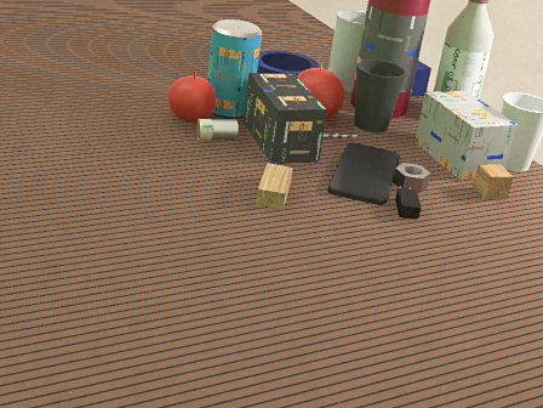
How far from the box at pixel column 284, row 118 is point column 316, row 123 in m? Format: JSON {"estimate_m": 0.04}
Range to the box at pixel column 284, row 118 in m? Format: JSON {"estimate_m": 1.09}
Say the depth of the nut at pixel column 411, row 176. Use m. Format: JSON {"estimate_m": 1.08}
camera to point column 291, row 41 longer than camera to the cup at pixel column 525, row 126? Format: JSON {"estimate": true}
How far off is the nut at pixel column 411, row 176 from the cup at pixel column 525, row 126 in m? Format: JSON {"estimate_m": 0.19}
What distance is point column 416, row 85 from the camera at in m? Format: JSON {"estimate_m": 1.38}
